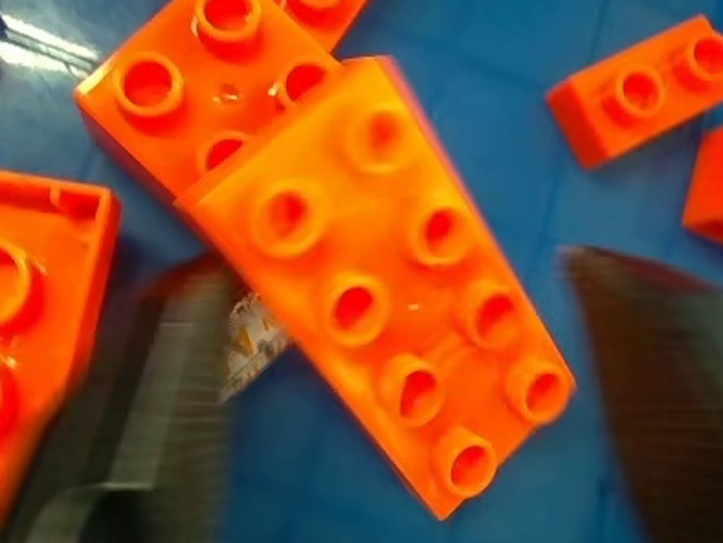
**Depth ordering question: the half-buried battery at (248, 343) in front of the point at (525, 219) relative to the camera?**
Yep.

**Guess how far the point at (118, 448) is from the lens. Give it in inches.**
2.5 in.

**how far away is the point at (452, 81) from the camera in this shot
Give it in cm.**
14.2 cm.

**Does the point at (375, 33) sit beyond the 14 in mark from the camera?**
Nope.

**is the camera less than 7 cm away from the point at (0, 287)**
Nope.

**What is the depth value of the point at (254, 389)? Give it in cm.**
12.0 cm.

